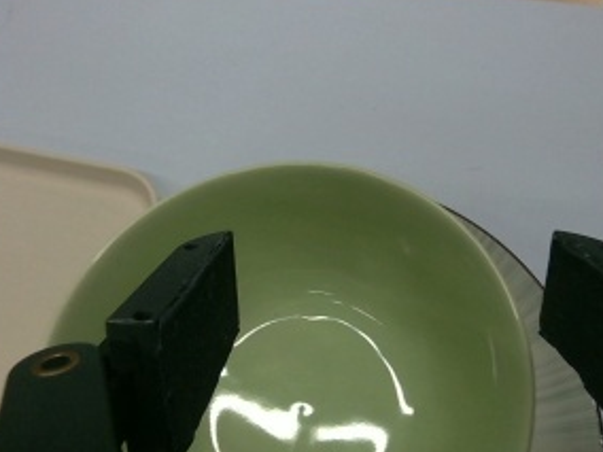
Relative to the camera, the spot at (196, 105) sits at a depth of 27.9 cm.
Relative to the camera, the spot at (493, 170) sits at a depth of 22.8 cm.
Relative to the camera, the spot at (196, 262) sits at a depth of 8.6 cm.
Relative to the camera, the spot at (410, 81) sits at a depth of 27.4 cm.
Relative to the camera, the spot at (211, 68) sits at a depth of 29.8 cm.
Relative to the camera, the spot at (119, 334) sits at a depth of 6.8 cm.
